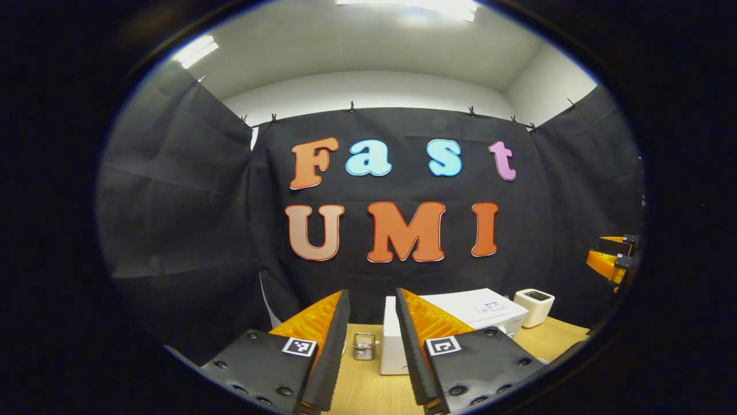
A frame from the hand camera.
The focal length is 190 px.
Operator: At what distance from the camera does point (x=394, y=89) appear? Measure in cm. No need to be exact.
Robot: 142
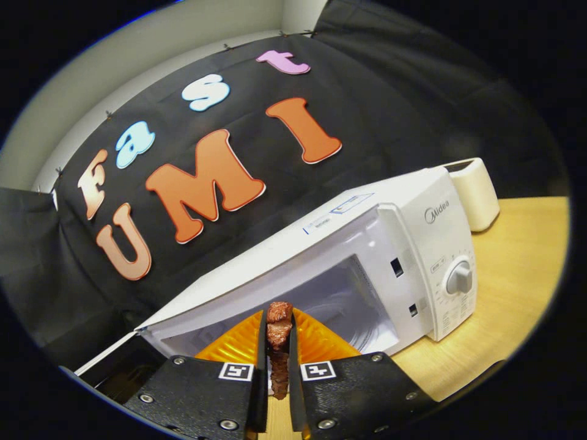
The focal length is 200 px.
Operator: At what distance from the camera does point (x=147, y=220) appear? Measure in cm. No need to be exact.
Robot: 52
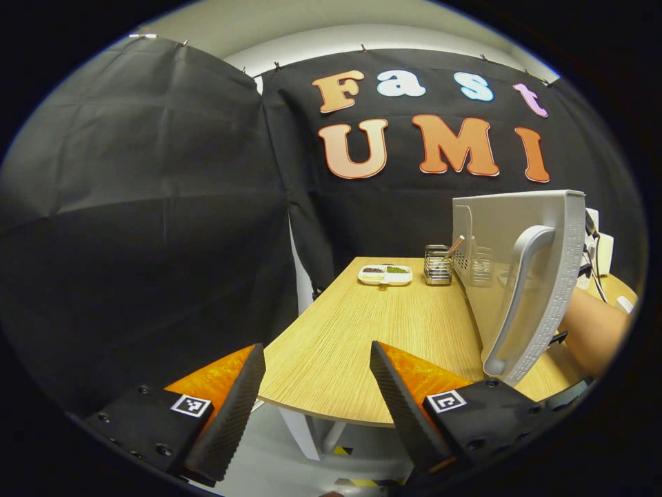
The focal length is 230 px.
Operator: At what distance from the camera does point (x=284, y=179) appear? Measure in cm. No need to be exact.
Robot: 100
